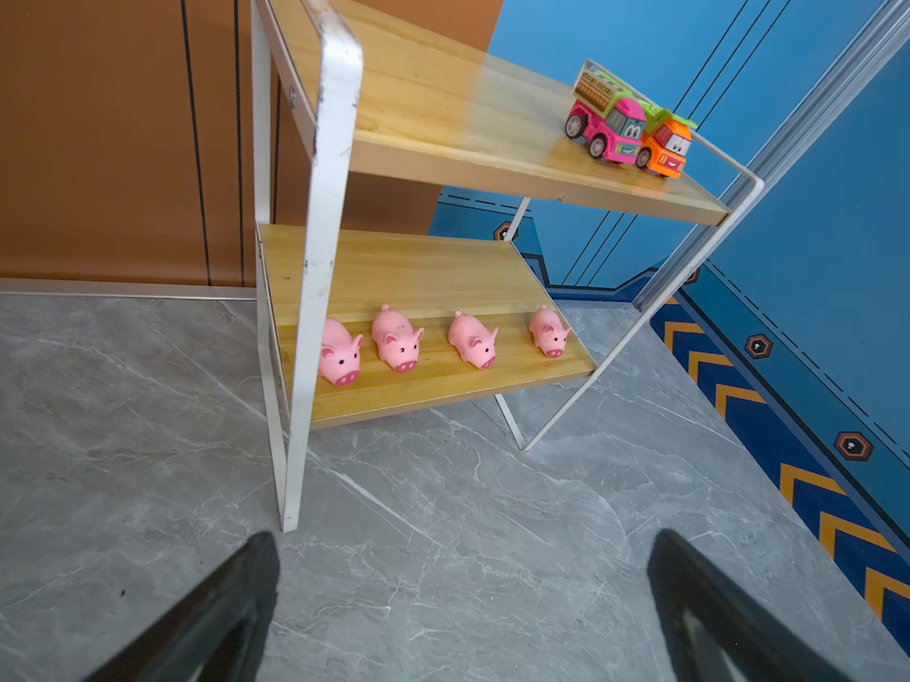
the pink truck located at column 607, row 127 relative to gripper	right 3.3 inches, up 3.5 inches, forward 7.3 inches
